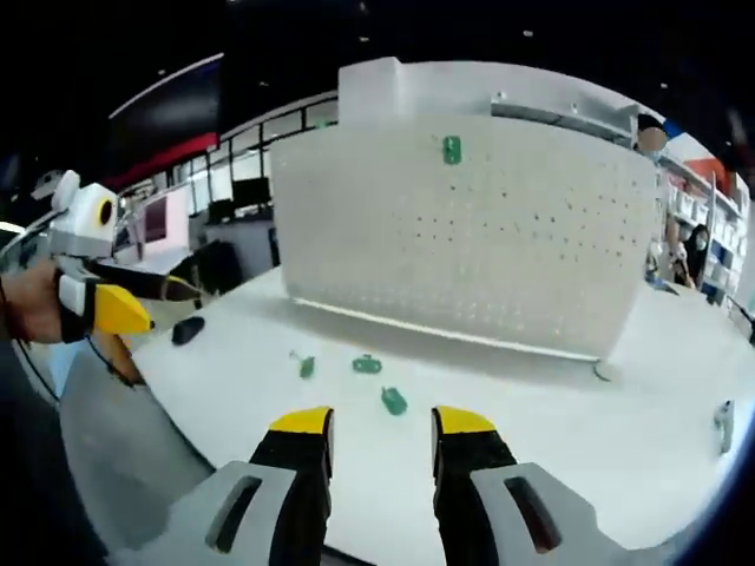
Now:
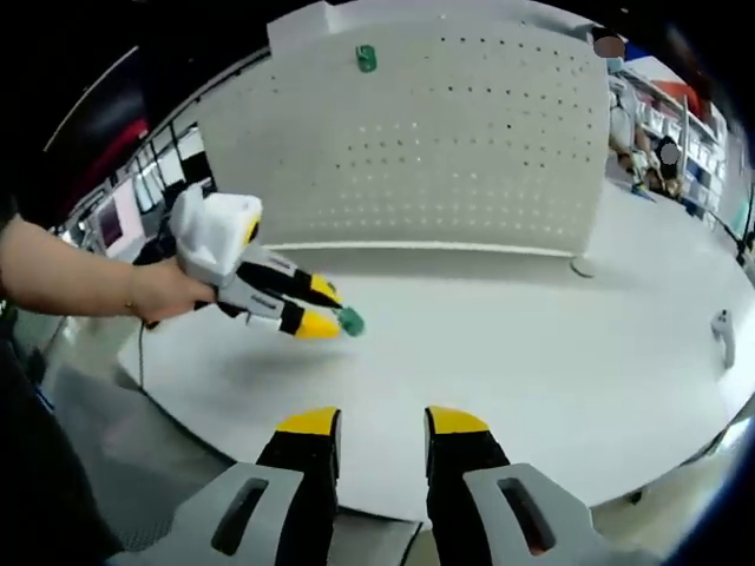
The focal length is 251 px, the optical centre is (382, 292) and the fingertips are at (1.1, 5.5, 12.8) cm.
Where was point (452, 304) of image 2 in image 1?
[476, 396]
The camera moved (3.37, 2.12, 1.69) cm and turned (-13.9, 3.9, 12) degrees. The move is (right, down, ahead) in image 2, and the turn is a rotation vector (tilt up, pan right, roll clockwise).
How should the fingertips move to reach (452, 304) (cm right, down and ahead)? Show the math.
In image 1: (476, 396)
Lens distortion: too large to triangulate
Depth ≈ 30.8 cm
Right of the camera ≈ 8.9 cm
Down from the camera ≈ 1.6 cm
Offset = (right, down, depth) − fingertips = (8.9, 1.6, 30.8) − (1.1, 5.5, 12.8) = (7.8, -3.9, 18.0) cm
Between the fingers? no
